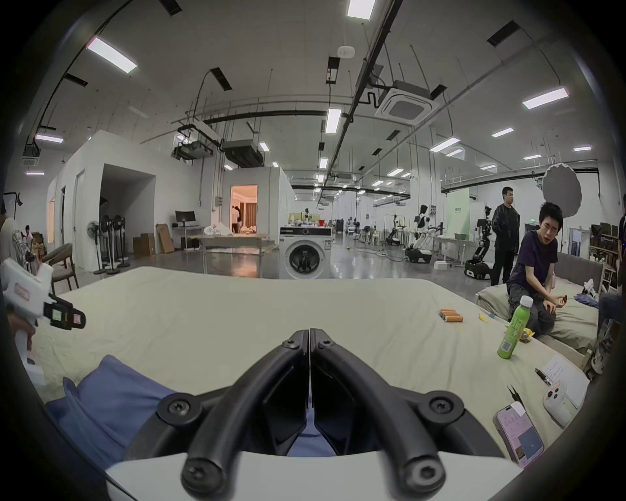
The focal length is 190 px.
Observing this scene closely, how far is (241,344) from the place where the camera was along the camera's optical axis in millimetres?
423

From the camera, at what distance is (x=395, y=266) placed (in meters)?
4.069

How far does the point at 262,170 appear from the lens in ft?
21.541

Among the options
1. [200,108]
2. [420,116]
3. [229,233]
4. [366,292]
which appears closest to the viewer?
[366,292]

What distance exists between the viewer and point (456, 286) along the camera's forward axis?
2.487 m

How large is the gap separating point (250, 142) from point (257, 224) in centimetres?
309.4

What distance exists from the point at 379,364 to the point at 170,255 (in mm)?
5726

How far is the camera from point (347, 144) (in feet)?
25.364

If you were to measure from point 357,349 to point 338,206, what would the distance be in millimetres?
7872

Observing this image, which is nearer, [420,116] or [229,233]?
[229,233]

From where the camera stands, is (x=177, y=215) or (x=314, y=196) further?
(x=314, y=196)

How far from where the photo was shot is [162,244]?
4.304 meters

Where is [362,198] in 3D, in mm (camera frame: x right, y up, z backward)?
(2153, 2292, -7731)

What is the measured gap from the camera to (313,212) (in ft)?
26.279

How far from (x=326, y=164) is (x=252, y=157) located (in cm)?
349.6

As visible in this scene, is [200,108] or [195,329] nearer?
[195,329]

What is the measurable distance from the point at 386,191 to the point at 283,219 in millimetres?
4715

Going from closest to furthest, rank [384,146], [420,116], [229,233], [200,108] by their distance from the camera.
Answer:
[229,233], [420,116], [200,108], [384,146]

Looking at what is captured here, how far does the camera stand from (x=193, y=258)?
4.104 m

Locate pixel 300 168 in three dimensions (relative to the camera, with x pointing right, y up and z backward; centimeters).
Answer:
(-62.9, 397.1, -833.1)

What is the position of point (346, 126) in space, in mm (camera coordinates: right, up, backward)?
(884, 3345, -4216)

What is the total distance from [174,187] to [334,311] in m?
6.656

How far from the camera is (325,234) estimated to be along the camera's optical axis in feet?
6.819
